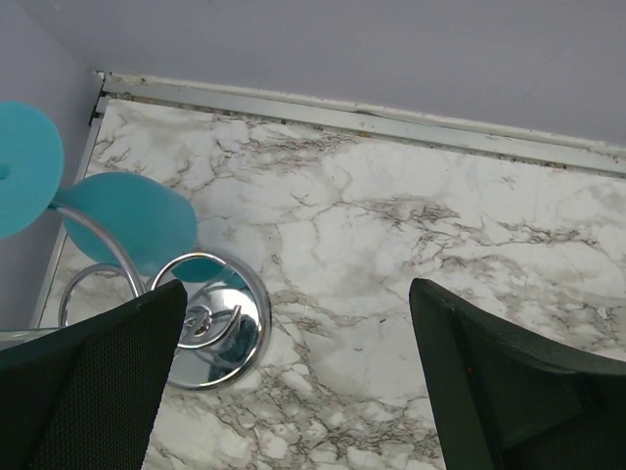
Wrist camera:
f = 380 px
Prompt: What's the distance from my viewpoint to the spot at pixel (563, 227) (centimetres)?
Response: 40.1

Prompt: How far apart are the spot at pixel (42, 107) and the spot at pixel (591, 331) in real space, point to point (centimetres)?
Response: 64.2

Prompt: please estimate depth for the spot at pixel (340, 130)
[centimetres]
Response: 44.2

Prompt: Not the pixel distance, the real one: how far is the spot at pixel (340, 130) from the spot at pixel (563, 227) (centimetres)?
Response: 26.2

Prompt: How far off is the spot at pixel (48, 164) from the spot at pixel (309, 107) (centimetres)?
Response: 31.1

